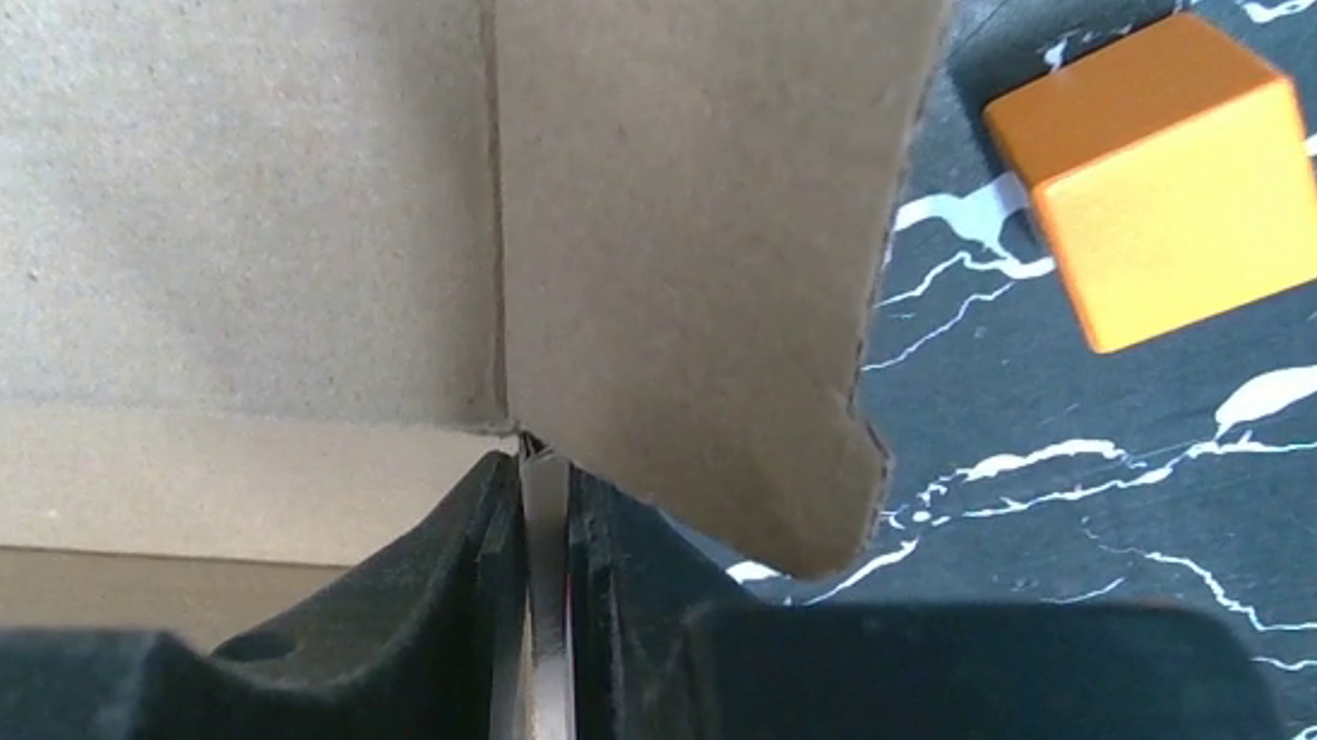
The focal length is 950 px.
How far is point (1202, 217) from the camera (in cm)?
11.2
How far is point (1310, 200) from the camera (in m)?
0.109
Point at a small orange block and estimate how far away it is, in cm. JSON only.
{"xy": [1159, 162], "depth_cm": 10.9}
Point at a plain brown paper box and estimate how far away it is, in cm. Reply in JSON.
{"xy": [159, 229], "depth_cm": 14.3}
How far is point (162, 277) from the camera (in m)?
0.145
